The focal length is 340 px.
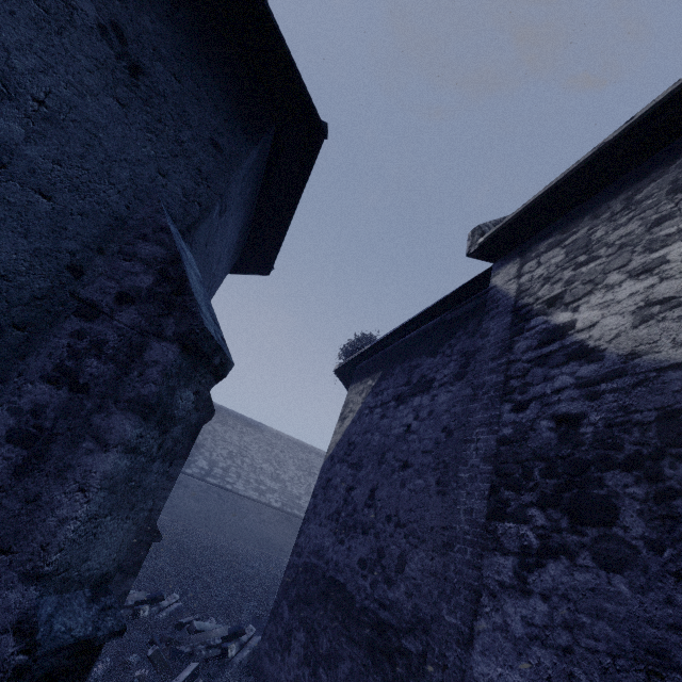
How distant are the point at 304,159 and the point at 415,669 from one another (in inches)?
247

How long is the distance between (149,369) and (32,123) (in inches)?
76.9

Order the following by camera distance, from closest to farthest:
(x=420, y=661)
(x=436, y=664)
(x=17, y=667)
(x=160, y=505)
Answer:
1. (x=17, y=667)
2. (x=436, y=664)
3. (x=420, y=661)
4. (x=160, y=505)

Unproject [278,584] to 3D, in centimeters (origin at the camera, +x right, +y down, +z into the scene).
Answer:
(-269, 1052, 1473)

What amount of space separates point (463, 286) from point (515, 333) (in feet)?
6.33

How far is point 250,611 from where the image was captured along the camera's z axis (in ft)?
33.7

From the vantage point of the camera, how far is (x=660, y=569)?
177 cm

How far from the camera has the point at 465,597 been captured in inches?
106

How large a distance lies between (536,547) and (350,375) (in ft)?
27.3

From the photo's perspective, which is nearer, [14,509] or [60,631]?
[60,631]

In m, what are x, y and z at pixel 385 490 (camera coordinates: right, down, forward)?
(0.74, 2.49, 5.68)

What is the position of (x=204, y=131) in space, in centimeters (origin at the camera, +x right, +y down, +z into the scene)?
(-144, -220, 359)

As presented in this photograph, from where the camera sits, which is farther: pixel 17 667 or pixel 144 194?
pixel 144 194

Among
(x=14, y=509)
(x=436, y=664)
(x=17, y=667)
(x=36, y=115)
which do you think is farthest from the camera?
(x=436, y=664)

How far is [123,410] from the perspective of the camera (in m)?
2.23

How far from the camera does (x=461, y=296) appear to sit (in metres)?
5.96

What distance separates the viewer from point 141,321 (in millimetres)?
2529

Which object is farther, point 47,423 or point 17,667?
point 47,423

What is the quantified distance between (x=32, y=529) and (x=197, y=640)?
22.3ft

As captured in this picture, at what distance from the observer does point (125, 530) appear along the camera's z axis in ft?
7.52

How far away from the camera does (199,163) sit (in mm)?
3557

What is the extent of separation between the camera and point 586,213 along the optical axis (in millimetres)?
3525

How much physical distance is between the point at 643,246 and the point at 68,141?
181 inches
